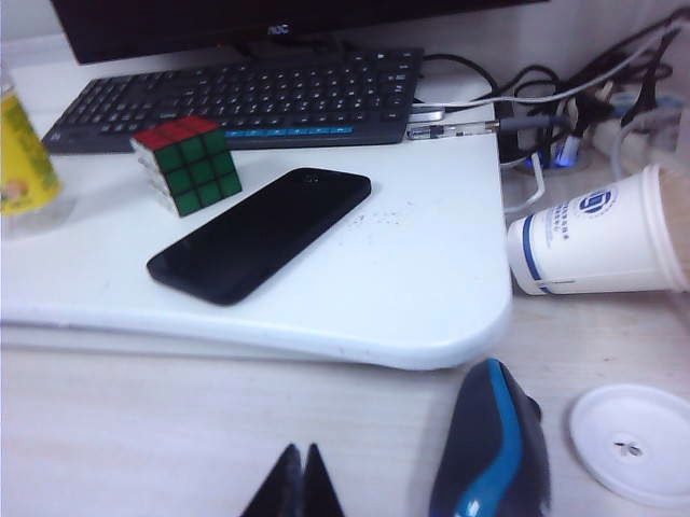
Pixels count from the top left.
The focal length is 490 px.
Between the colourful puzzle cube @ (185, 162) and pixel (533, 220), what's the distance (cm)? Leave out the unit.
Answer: 25.9
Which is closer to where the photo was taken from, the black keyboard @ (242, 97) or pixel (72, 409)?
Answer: pixel (72, 409)
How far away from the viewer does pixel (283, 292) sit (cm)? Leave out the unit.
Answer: 29.4
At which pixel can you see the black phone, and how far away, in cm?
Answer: (260, 233), 33.6 centimetres
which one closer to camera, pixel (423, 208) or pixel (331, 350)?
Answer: pixel (331, 350)
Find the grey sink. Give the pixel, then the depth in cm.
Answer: grey sink not found
